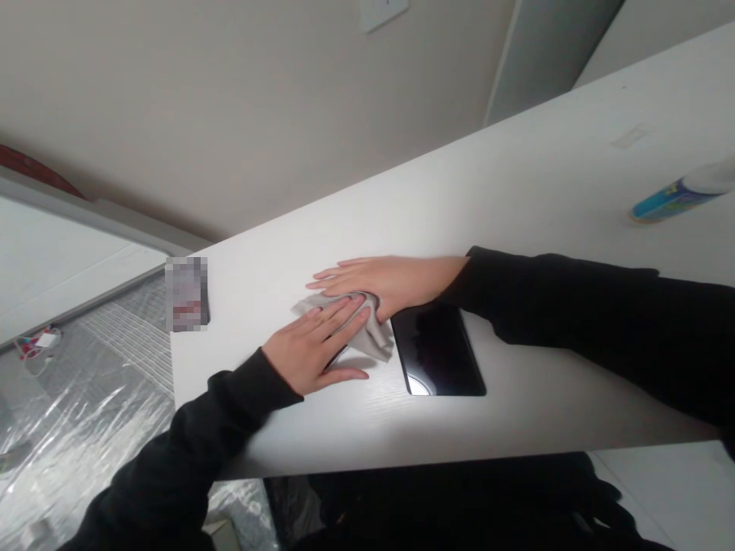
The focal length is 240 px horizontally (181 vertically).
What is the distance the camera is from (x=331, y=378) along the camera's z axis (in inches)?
10.04

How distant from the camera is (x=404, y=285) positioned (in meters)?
0.26

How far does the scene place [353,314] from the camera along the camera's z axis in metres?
0.29

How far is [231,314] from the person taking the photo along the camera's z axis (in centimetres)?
36.6

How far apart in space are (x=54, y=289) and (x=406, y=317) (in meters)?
1.02

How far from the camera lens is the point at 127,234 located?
0.50m

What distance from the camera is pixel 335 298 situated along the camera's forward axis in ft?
1.00

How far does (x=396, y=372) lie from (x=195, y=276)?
0.36 m

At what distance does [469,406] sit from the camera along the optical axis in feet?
0.83

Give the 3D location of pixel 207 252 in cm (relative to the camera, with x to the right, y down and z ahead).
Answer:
(-29.2, -5.6, 40.3)

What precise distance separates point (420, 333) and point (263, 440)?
0.41 m

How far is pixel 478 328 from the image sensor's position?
26.9 centimetres

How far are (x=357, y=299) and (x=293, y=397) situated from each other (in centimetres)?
16.7

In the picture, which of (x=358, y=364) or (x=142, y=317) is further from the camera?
(x=142, y=317)

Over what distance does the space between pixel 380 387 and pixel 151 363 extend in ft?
2.34

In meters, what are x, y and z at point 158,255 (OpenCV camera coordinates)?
(-0.558, -0.070, 0.565)

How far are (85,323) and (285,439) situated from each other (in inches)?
39.58

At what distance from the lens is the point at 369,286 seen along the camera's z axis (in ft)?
0.87

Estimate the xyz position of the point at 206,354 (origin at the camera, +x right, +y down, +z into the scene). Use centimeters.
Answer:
(-25.4, 16.6, 34.5)
